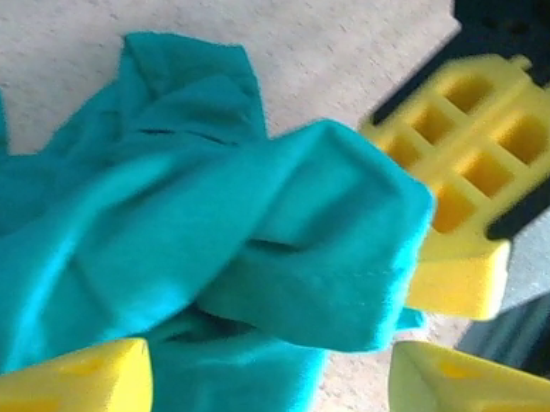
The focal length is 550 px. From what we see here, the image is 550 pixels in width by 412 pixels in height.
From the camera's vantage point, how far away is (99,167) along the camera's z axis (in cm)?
33.0

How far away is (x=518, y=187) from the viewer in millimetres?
120

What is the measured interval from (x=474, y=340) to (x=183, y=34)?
12.79 inches

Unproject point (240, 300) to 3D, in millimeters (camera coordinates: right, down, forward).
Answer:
(-7, 20, 119)

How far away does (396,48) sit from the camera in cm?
52.5

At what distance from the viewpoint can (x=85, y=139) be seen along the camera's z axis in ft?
1.096

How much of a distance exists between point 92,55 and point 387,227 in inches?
13.34

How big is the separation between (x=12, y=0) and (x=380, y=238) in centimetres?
37.5

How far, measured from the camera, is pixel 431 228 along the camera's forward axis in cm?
12.6

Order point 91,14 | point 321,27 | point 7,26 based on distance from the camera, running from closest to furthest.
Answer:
point 7,26 → point 91,14 → point 321,27

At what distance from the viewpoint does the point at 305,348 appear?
12.9 centimetres

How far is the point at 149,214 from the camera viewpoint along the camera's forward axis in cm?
11.0

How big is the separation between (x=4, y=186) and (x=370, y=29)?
363mm

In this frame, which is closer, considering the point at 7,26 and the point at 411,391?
the point at 411,391

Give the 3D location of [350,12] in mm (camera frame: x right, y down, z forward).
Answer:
(73, -187, 521)

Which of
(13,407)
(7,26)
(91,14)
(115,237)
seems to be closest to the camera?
(13,407)

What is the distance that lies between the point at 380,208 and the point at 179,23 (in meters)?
0.368

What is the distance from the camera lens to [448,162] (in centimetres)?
12.9

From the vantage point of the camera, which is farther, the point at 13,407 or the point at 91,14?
the point at 91,14

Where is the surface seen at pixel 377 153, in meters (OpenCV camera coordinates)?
(0.021, -0.011, 0.112)

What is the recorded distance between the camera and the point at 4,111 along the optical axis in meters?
0.348

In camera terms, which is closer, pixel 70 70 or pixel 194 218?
pixel 194 218
